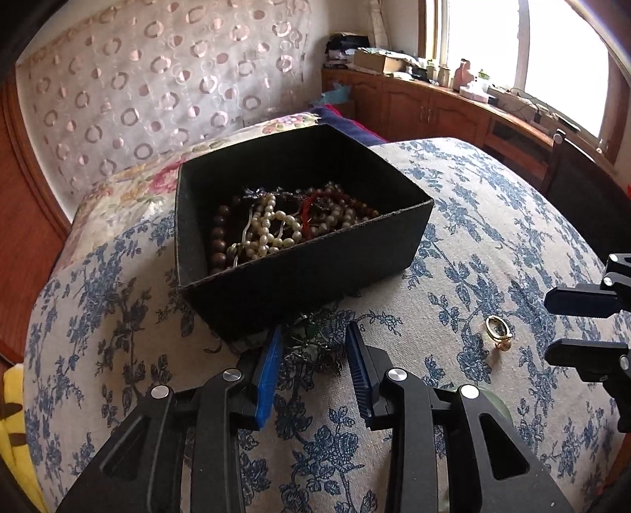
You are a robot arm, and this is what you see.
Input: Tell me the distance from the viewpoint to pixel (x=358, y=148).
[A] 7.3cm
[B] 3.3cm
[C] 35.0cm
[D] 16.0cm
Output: [D]
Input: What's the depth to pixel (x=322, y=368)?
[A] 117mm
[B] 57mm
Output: [A]
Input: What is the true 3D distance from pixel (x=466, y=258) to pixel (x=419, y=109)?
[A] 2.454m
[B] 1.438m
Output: [B]
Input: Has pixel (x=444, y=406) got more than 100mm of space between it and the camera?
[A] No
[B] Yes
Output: [A]
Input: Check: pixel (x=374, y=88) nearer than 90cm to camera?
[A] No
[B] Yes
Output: [A]
